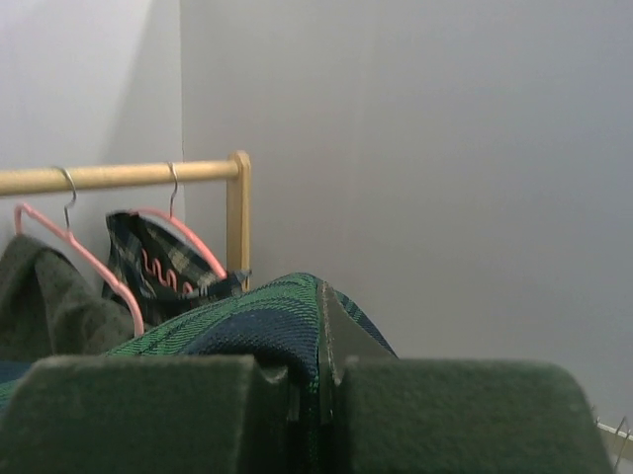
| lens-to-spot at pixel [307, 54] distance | 669 mm |
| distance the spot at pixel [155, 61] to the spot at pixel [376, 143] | 447 mm |
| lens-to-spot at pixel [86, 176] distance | 453 mm |
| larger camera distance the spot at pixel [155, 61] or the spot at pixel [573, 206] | the spot at pixel [155, 61] |
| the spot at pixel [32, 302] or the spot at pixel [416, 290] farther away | the spot at pixel [416, 290] |
